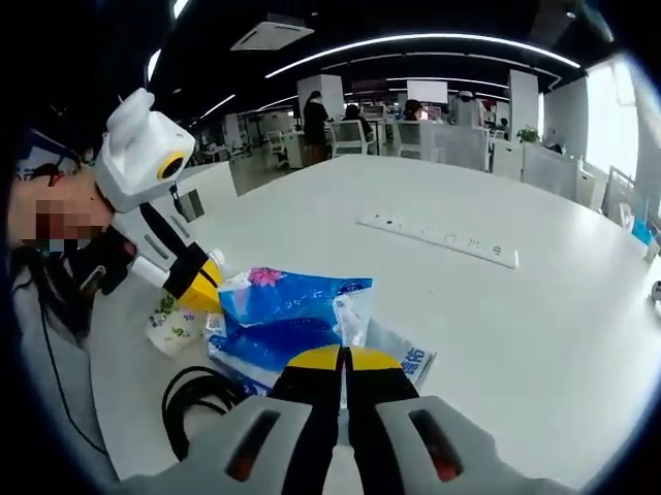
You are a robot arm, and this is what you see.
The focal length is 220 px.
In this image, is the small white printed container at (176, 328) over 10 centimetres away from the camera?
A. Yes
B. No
A

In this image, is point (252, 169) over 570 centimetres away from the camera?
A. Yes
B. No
B

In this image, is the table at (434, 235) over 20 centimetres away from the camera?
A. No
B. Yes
B

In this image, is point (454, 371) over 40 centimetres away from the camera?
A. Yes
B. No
B

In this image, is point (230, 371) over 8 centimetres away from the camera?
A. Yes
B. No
A

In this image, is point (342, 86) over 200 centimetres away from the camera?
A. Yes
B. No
A

